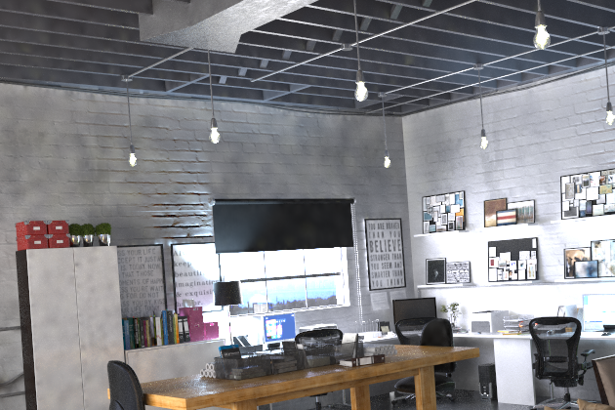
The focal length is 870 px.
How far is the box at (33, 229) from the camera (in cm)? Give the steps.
Endpoints: (15, 227), (47, 227)
True size ≈ 29.4 cm
Size in pixels = 47 − 15 = 32 px
Distance from the camera = focal length × true size ÷ size in pixels = 870 × 29.4 ÷ 32 = 799.3 cm
